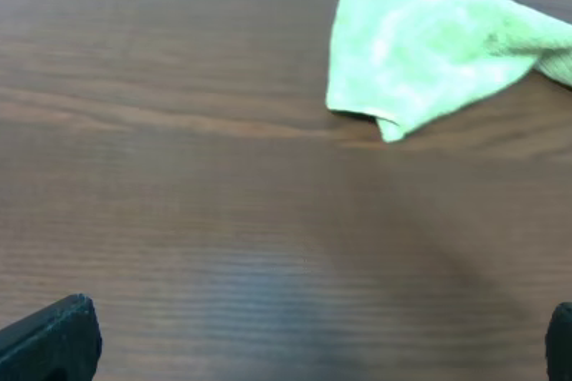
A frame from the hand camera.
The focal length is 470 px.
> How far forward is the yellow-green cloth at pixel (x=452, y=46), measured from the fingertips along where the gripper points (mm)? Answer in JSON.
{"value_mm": 276}
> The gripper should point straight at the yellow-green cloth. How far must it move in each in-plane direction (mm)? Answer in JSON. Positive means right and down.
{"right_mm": 97, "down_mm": -9}
